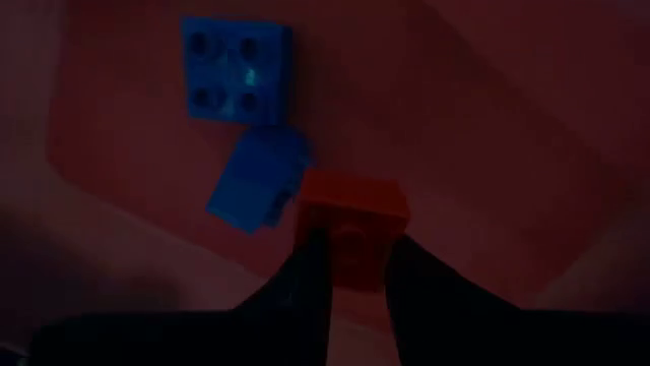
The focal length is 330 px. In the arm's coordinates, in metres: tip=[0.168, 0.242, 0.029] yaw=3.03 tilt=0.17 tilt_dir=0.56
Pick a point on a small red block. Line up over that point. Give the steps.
Small red block: pixel (350, 215)
Where the gripper would land: (359, 240)
Error right in the image ≈ -0.003 m
Error up in the image ≈ 0.016 m
Image right, in the arm's axes = (cos(yaw), sin(yaw)) = (cos(3.03), sin(3.03)) = (-0.994, 0.111)
Image up, in the arm's axes = (-sin(yaw), cos(yaw)) = (-0.111, -0.994)
Move = error right × image right + error up × image up = -0.003 × (-0.994, 0.111) + 0.016 × (-0.111, -0.994) = (0.001, -0.016) m
Goal = tip + move = (0.168, 0.242) + (0.001, -0.016) = (0.169, 0.226) m
Distance to move = √(0.001² + (-0.016)²) = 0.016 m
Lined up to begin with (within 0.02 m)? 0.016 < 0.02, so yes
